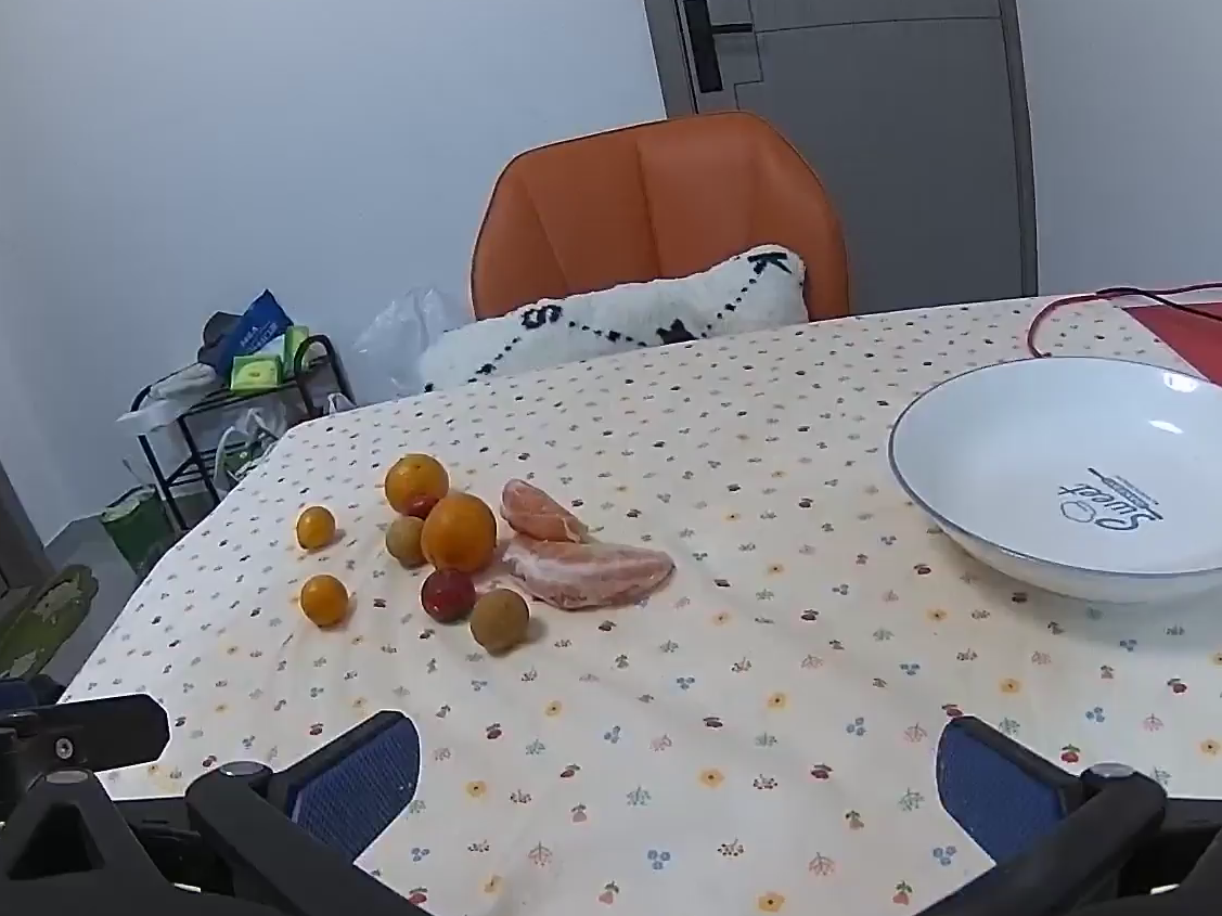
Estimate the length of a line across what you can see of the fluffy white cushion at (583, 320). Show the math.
True size ≈ 46.7 cm
Endpoints: (427, 349), (803, 280)
Size in the image = √((803 - 427)² + (349 - 280)²) = 382 px
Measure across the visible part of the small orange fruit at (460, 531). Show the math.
True size ≈ 3.8 cm
Endpoints: (423, 526), (496, 537)
Size in the image = √((496 - 423)² + (537 - 526)²) = 74 px
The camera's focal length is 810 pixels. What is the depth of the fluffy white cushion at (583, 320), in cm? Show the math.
Distance = focal length × true size / size in the image = 810 × 46.7 / 382 = 99.0 cm
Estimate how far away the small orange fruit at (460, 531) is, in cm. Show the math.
Distance = focal length × true size / size in the image = 810 × 3.8 / 74 = 41.6 cm
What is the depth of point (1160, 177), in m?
1.177
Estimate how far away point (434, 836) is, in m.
0.265
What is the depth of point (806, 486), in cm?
42.2
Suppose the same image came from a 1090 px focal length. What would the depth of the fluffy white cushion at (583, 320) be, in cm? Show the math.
Distance = focal length × true size / size in the image = 1090 × 46.7 / 382 = 133.3 cm
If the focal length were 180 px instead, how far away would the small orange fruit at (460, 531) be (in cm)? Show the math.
Distance = focal length × true size / size in the image = 180 × 3.8 / 74 = 9.2 cm
